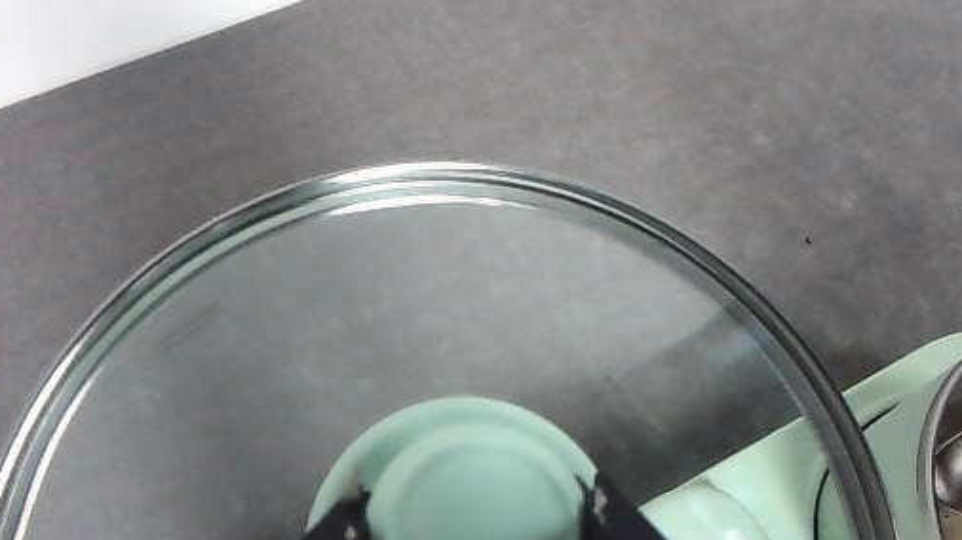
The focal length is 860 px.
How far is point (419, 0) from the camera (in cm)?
55.7
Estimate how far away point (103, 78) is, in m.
0.51
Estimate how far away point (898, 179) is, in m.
0.52
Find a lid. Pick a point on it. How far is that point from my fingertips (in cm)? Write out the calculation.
Where the fingertips would meet: pixel (485, 510), depth ≈ 12.3 cm
Lid: pixel (352, 297), depth ≈ 48.2 cm
Ahead = object depth − fingertip depth = 48.2 − 12.3 = 35.9 cm
Right of the fingertips ≈ -7.1 cm
Down from the fingertips ≈ -3.3 cm
Distance = √(ahead² + right² + down²) = √(35.9² + (-7.1)² + (-3.3)²) = 36.7 cm
